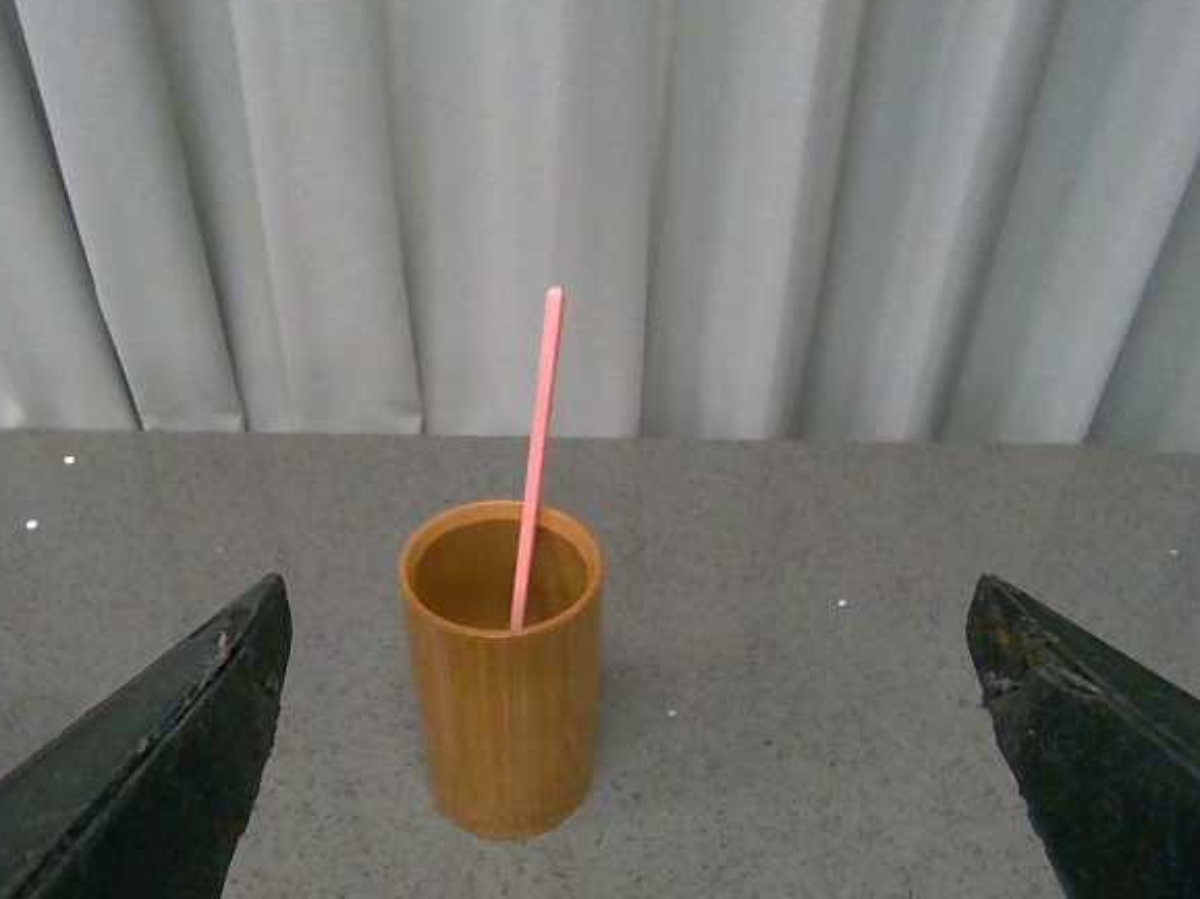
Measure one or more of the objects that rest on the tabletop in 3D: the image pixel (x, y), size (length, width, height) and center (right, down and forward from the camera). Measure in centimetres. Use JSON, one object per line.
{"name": "brown cup", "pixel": [509, 717], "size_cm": [8.0, 7.9, 12.9], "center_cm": [-4.2, 10.1, 37.1]}

